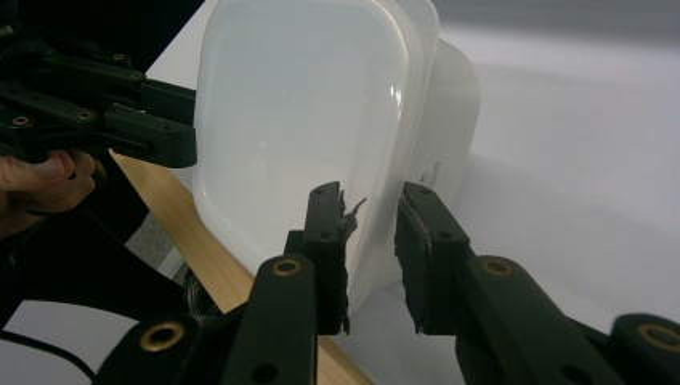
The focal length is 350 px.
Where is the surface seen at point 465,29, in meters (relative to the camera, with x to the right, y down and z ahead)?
(0.079, -0.102, 0.217)

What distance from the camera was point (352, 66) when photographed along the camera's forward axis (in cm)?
9.9

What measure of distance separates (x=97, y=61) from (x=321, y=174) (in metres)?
0.17

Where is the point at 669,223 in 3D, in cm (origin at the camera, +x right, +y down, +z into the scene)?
(12.2, 1.2, 12.8)

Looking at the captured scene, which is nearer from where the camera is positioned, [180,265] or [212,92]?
[212,92]

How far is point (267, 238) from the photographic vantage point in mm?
152

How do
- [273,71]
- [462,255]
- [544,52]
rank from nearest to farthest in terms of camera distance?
[462,255], [273,71], [544,52]

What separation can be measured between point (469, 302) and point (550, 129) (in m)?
0.14

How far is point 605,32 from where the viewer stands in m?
0.17

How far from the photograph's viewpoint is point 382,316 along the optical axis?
16.5 centimetres

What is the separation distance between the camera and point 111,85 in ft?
0.63

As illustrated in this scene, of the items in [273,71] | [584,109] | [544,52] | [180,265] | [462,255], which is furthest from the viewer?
[180,265]

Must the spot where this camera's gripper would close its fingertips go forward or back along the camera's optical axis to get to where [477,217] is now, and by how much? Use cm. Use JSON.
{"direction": "forward", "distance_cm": 5.2}

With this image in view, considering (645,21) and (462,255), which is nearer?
(462,255)

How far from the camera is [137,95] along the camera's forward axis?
0.640 ft

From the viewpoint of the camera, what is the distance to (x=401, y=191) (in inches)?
3.88

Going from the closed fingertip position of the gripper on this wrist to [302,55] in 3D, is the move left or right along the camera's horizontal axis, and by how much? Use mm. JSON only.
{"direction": "left", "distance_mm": 21}

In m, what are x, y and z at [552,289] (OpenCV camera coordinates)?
(0.084, 0.039, 0.137)

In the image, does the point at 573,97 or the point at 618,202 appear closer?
the point at 618,202

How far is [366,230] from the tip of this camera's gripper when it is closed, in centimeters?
1.6

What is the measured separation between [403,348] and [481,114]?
0.12 m

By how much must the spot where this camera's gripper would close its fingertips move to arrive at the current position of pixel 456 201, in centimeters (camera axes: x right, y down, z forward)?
(4.9, -0.2, 5.9)

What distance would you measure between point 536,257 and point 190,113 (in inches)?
7.28

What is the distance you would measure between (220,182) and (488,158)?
13.4 cm

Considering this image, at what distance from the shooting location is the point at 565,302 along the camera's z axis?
0.436 feet

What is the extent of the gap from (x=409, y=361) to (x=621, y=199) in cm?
10.9

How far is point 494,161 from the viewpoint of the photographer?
172 mm
